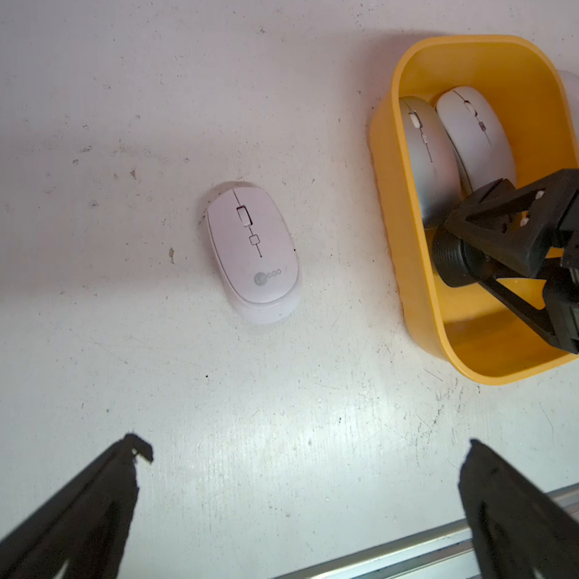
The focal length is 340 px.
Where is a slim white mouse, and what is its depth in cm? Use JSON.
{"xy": [251, 237], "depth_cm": 24.6}
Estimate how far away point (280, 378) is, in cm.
26.9
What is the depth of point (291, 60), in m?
0.292
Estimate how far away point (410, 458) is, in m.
0.290
